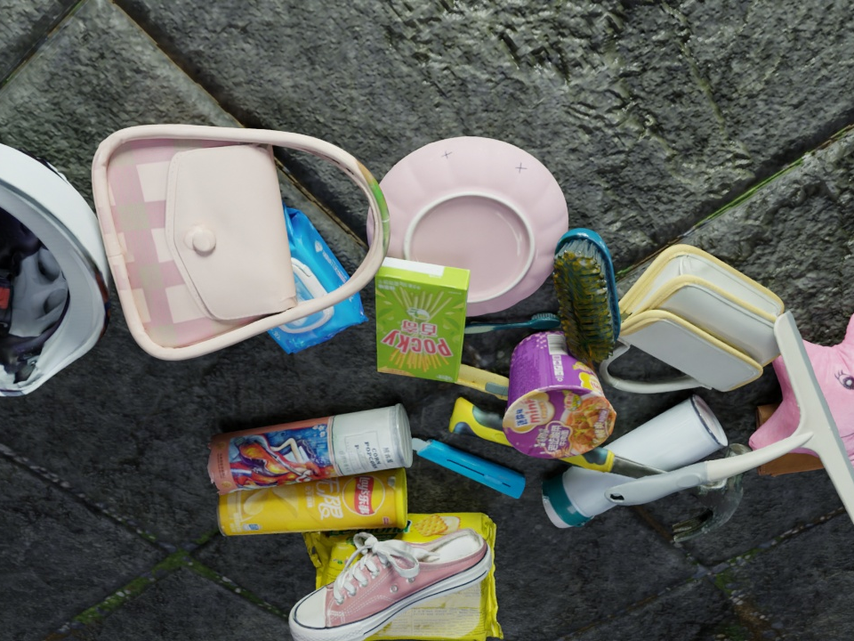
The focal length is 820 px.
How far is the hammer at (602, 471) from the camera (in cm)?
89.6
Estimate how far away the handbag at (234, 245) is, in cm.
69.3
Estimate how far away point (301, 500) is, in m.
0.919
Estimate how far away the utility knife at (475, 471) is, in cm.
96.7
